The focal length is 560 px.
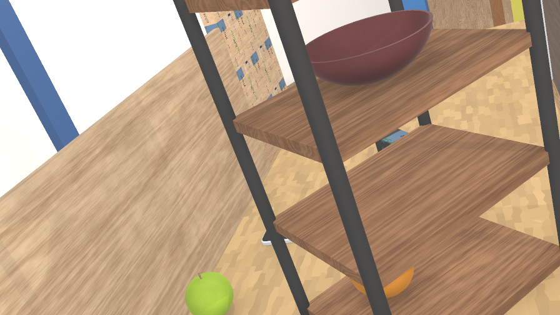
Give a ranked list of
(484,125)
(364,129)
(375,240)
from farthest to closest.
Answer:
(484,125) > (375,240) > (364,129)

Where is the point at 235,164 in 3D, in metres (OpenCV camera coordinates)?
(-0.134, 0.020, 1.665)

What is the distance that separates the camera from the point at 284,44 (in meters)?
0.407

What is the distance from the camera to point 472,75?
0.513m

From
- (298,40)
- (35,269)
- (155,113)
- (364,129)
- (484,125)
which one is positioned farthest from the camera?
(155,113)

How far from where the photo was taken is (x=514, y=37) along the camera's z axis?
544mm

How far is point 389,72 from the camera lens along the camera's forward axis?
53.7 centimetres

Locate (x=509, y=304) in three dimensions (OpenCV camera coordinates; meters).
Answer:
(0.252, 0.162, 0.614)

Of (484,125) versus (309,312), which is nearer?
(309,312)

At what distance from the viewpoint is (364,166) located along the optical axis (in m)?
0.703

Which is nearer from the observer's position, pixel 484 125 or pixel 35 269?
pixel 35 269

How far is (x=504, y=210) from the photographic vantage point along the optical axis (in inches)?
30.52

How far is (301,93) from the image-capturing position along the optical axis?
42.2 centimetres

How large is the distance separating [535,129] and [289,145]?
0.609 m

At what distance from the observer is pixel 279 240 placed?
0.665m

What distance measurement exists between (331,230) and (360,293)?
14.5cm

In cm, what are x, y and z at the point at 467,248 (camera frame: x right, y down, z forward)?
(23.8, 11.6, 70.9)

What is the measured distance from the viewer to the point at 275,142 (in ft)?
1.743

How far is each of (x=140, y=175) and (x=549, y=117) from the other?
887 millimetres

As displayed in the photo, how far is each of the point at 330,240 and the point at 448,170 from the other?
16.2 cm

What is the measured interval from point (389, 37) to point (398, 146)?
160mm

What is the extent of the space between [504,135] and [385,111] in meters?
0.558
